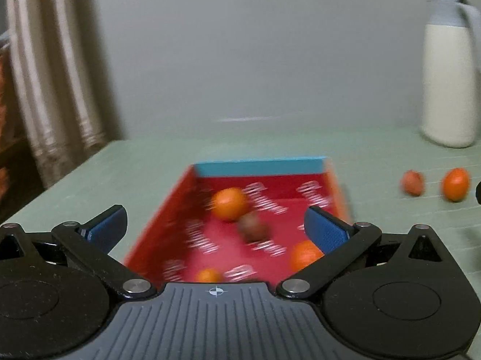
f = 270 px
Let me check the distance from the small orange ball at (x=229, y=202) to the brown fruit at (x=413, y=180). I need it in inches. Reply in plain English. The distance separating the small orange ball at (x=229, y=202) and the brown fruit at (x=413, y=180) is roughly 9.0 inches.
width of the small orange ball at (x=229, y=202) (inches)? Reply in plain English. The width across the small orange ball at (x=229, y=202) works out to 1.6 inches.
